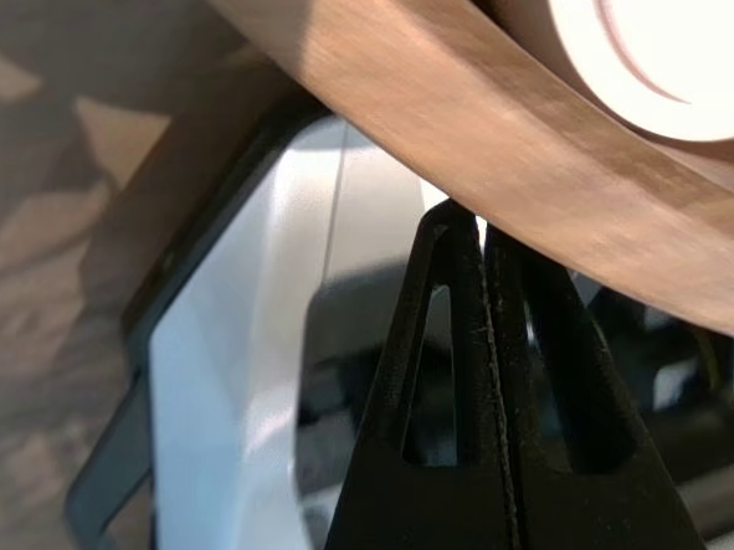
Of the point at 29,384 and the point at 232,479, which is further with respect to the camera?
the point at 29,384

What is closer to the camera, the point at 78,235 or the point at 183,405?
the point at 183,405

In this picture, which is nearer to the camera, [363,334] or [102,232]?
[363,334]

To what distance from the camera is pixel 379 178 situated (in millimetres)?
440

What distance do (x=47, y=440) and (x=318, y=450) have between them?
1.019 ft

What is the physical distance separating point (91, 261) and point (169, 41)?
19.0 centimetres

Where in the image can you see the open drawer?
[489, 128]

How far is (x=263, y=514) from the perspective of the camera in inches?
19.91

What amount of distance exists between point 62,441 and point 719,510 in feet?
1.91

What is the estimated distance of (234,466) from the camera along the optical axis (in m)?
0.49

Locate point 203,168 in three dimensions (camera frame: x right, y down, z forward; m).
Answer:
(-0.133, -0.088, 0.668)

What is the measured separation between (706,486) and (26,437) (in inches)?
22.83

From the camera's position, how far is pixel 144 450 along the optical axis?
19.54 inches

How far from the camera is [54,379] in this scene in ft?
2.30

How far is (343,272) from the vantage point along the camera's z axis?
0.46 meters

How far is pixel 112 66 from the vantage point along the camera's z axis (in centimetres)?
61.8

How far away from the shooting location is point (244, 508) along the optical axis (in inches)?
19.73

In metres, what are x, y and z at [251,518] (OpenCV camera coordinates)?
(-0.070, 0.149, 0.504)
